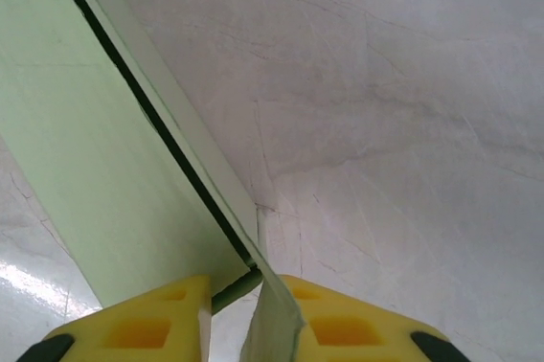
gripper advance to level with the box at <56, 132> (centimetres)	2.3
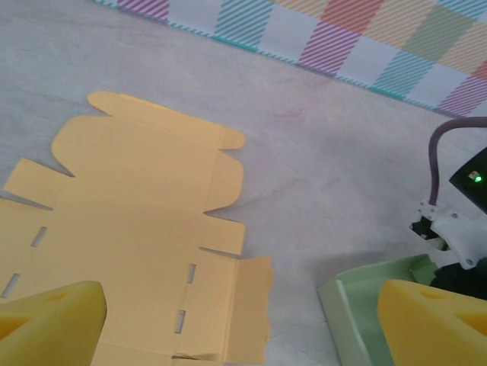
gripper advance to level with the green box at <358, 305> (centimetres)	17.1
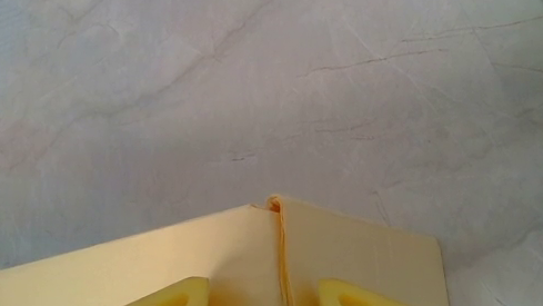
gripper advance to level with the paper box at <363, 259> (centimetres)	2.0
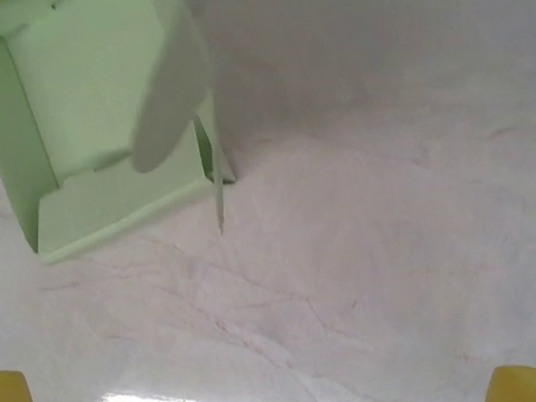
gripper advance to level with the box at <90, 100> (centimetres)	22.9
